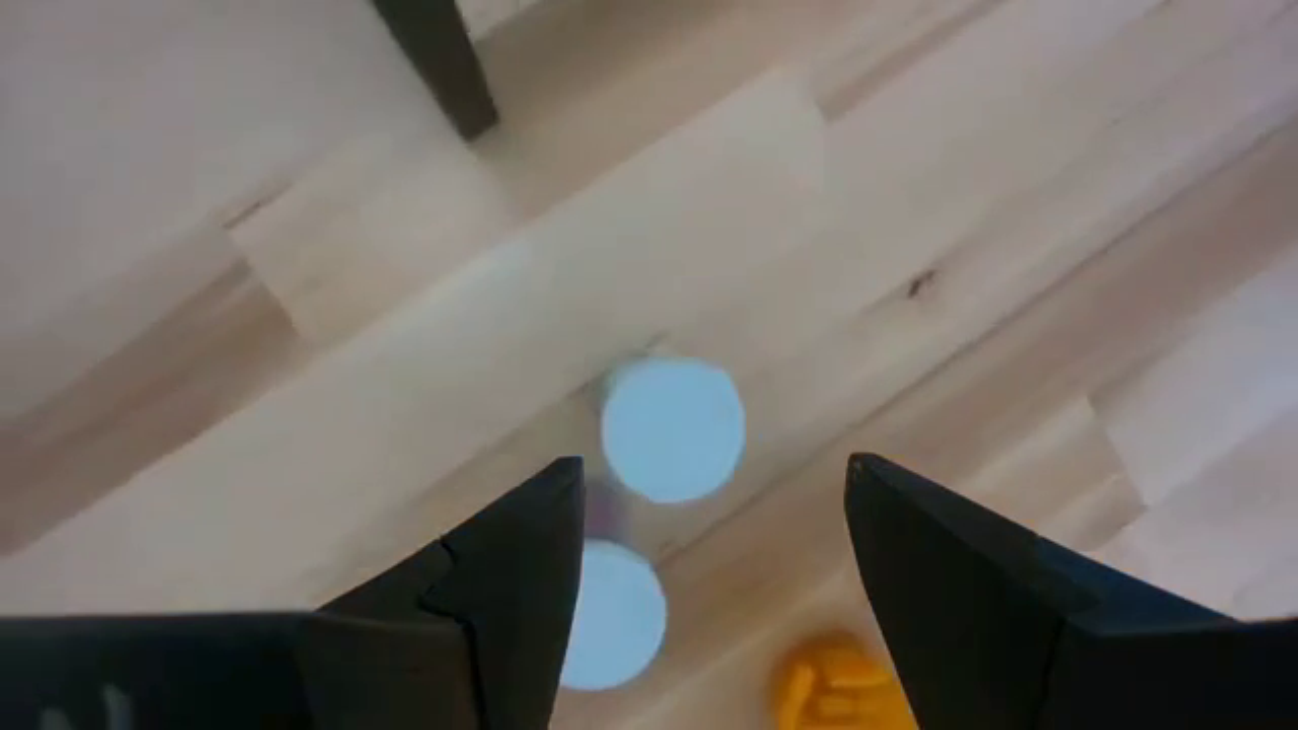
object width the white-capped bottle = 2.5 centimetres
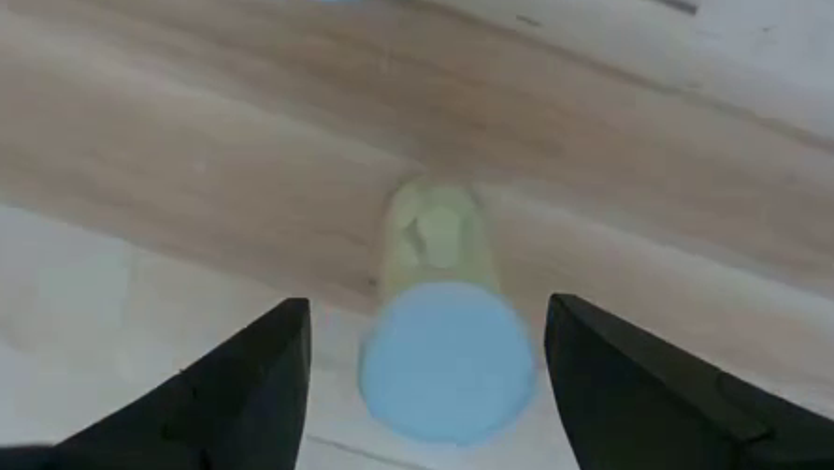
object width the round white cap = 2.4 centimetres
